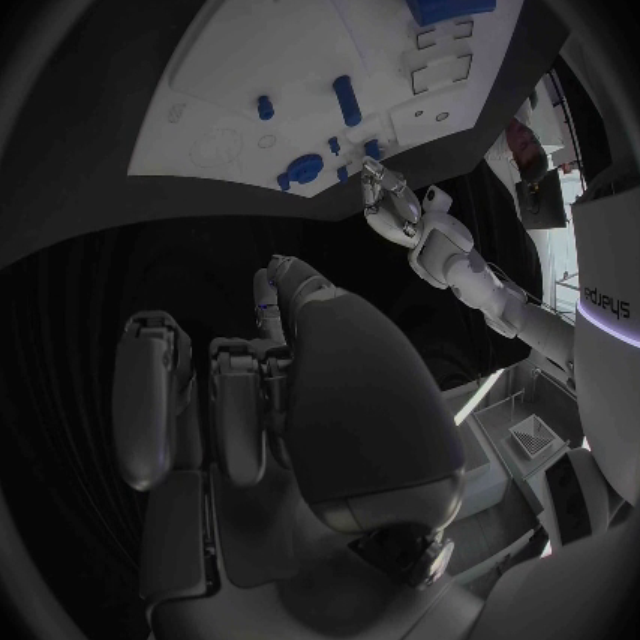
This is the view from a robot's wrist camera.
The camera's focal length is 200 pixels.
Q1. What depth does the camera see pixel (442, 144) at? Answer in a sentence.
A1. The camera sees pixel (442, 144) at a depth of 32.5 cm.

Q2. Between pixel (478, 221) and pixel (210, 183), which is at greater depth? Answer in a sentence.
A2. Of pixel (478, 221) and pixel (210, 183), the one with the larger depth is pixel (478, 221).

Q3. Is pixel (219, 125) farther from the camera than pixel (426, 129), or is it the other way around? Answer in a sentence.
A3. Between pixel (219, 125) and pixel (426, 129), the one lying at greater depth is pixel (426, 129).

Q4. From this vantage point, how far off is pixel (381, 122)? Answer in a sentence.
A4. Pixel (381, 122) lies at roughly 22.2 cm from the camera.

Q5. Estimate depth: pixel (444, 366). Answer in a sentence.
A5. Seen from the camera, pixel (444, 366) lies at a depth of 117.2 cm.

